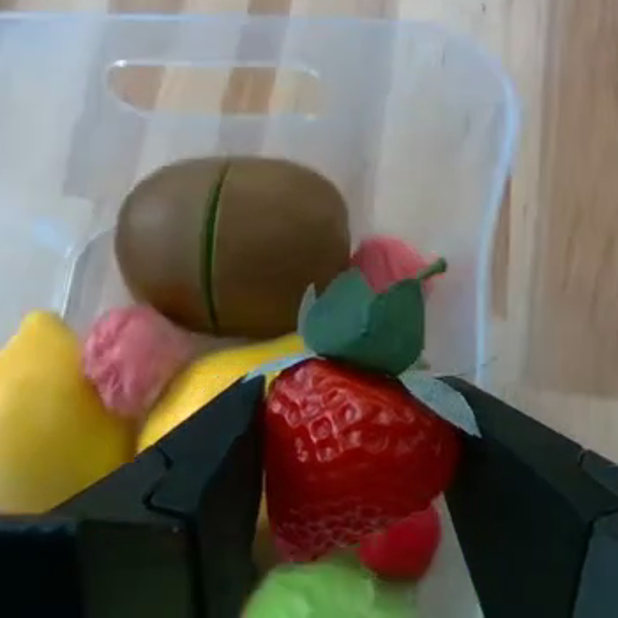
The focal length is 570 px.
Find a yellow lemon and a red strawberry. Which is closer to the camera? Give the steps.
Yellow lemon: at (46, 442), depth: about 13.5 cm
Red strawberry: at (361, 447), depth: about 8.3 cm
Depths: 8.3 < 13.5
Answer: red strawberry
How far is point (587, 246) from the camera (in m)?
0.19
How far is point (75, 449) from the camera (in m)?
0.14
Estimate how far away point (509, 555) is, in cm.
7.5
